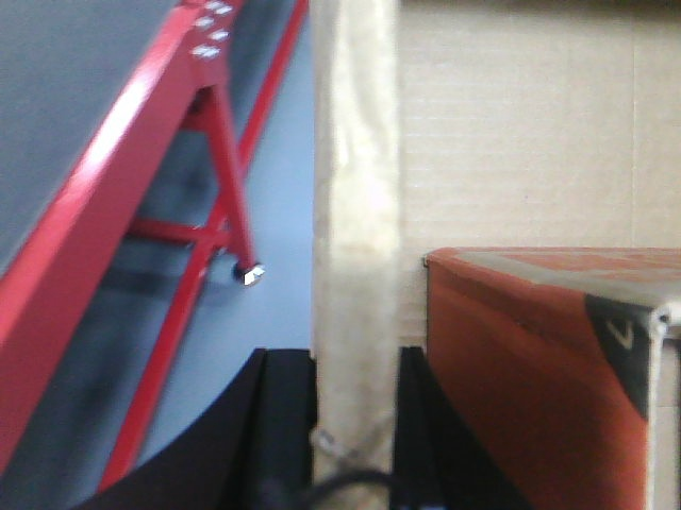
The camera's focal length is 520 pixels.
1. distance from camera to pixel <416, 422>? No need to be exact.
Somewhere near 8 centimetres.
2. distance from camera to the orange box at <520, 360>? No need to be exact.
Somewhere near 11 centimetres.
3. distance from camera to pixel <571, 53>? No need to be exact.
Somewhere near 26 centimetres.
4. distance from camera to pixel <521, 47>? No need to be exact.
Somewhere near 25 centimetres.
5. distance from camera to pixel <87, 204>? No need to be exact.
Somewhere near 54 centimetres.
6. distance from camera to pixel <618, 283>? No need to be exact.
Somewhere near 10 centimetres.
